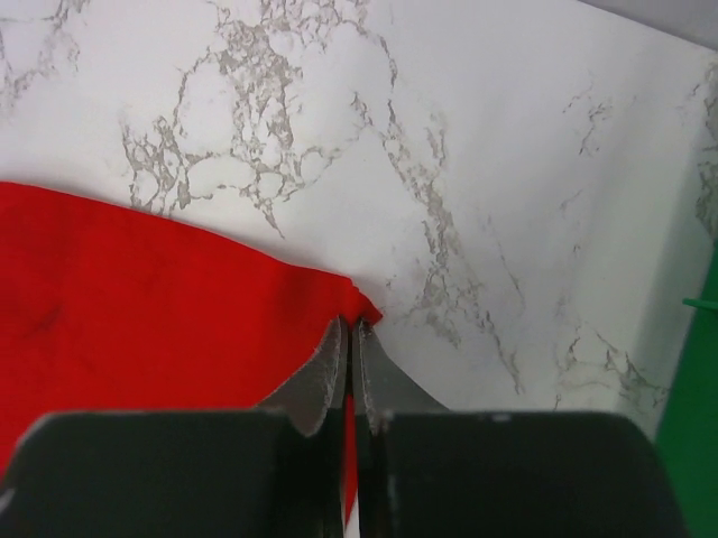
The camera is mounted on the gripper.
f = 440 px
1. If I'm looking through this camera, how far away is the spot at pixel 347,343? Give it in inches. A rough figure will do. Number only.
5
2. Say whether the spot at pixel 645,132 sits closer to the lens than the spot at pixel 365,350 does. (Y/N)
N
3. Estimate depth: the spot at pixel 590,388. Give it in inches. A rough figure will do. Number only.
6
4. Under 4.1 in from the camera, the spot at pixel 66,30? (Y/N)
N
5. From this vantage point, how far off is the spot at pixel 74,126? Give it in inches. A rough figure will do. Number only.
6
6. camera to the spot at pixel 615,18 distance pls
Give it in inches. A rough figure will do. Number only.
6
